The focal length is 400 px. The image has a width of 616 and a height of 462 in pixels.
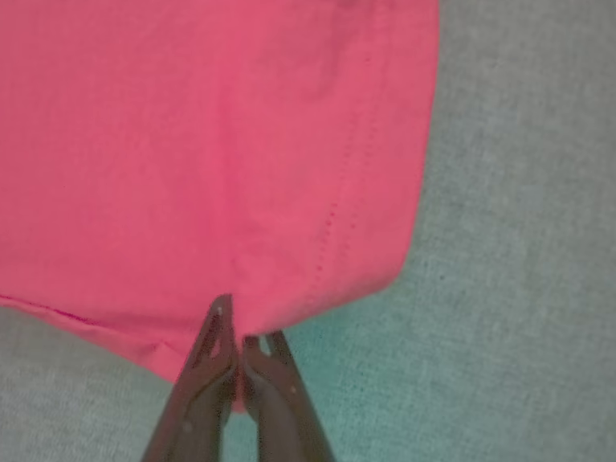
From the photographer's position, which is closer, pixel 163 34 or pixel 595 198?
pixel 163 34

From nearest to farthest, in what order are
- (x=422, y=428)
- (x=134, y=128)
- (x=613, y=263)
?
(x=134, y=128) < (x=422, y=428) < (x=613, y=263)

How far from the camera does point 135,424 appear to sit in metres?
0.124

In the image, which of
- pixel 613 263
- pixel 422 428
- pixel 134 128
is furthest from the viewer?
pixel 613 263

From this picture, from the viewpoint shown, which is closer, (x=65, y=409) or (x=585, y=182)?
(x=65, y=409)

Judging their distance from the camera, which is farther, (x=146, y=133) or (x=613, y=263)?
(x=613, y=263)

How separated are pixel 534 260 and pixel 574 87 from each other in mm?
70

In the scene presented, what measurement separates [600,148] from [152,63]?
0.549 ft

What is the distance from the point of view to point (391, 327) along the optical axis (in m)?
0.145

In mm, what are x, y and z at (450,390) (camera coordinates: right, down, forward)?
(50, 57, 146)

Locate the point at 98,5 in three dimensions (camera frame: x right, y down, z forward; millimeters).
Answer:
(-66, -72, 122)

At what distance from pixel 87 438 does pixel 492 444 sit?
0.145 metres

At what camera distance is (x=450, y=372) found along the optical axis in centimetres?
14.7

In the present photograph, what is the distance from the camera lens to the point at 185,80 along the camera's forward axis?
123 millimetres

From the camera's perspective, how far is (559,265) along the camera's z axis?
0.161 metres

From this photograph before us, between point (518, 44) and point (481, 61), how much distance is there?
18 millimetres

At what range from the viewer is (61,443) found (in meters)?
0.119

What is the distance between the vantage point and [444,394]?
0.478 feet

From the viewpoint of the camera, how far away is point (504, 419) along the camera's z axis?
14.9cm

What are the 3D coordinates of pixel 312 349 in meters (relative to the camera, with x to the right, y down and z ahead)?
(0.002, 0.041, 0.138)

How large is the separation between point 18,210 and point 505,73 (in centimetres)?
17.9

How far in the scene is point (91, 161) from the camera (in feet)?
0.377

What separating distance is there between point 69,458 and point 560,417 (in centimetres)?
17.9
